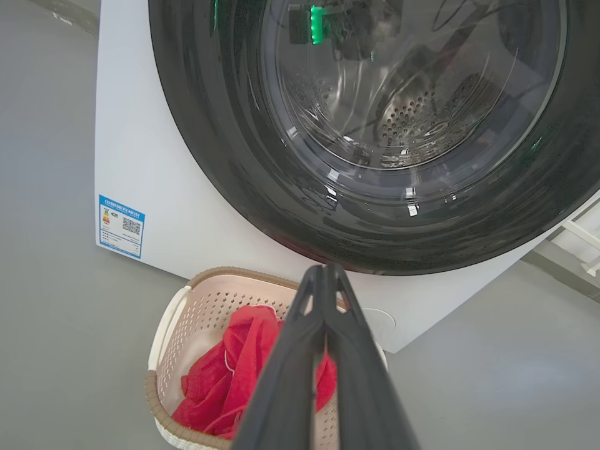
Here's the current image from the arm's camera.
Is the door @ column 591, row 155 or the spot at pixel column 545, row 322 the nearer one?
Looks like the door @ column 591, row 155.
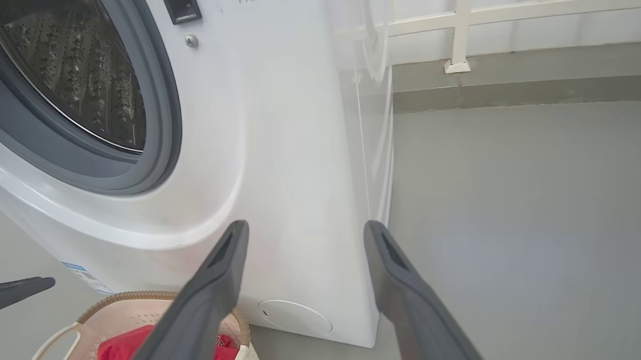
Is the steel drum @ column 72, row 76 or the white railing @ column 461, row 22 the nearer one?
Looks like the steel drum.
